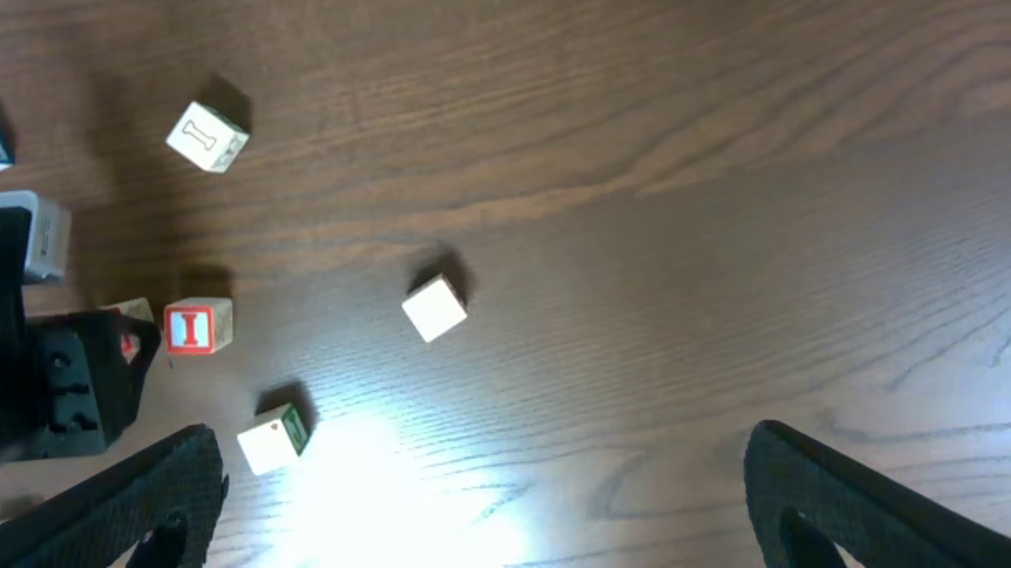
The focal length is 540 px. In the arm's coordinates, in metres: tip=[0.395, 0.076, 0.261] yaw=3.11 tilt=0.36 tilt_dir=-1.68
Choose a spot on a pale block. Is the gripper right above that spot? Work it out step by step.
Pale block: at (434, 308)
Spot straight below the gripper: (465, 290)
Error right in the picture ≈ -0.020 m
Error up in the picture ≈ -0.008 m
Picture right, in the arm's axes = (cos(yaw), sin(yaw)) = (cos(3.11), sin(3.11)) = (-1.000, 0.032)
Picture up, in the arm's axes = (-sin(yaw), cos(yaw)) = (-0.032, -1.000)
Move = error right * picture right + error up * picture up = -0.020 * (-1.000, 0.032) + (-0.008) * (-0.032, -1.000) = (0.020, 0.007) m
New position = tip + move = (0.395, 0.076) + (0.020, 0.007) = (0.415, 0.083) m
Distance to move = sqrt(0.020^2 + 0.007^2) = 0.021 m
Lined up (within 0.02 m)? 0.021 >= 0.02, so no
